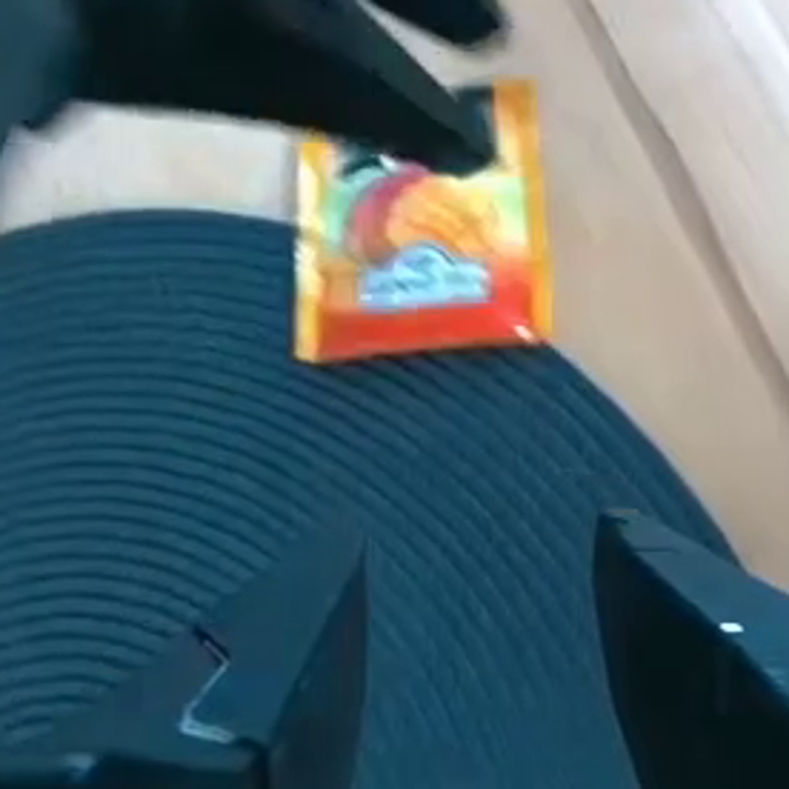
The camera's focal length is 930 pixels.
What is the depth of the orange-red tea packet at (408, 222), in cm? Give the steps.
Real size ≈ 6.5 cm
Edge pixels: (298, 233), (540, 209)
Size in pixels = √((540 − 298)² + (233 − 209)²) = 243 px
Distance = focal length × real size / size in pixels = 930 × 6.5 / 243 = 24.9 cm
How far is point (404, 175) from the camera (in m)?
0.247
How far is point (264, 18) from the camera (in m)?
0.139
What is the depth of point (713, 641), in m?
0.075
